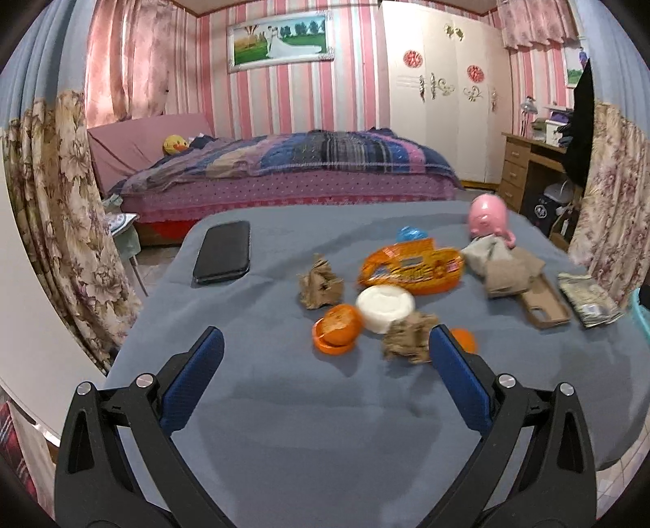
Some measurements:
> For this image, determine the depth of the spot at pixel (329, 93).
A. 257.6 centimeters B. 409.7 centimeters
A.
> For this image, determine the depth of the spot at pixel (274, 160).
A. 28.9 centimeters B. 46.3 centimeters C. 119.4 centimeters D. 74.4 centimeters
C.
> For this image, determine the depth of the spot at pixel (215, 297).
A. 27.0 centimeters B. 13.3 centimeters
A.
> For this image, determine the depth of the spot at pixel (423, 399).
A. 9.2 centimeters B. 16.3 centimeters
B.
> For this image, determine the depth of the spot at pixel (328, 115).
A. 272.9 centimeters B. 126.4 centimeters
A.
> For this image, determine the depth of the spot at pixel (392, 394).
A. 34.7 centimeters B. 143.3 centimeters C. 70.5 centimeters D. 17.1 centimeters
D.
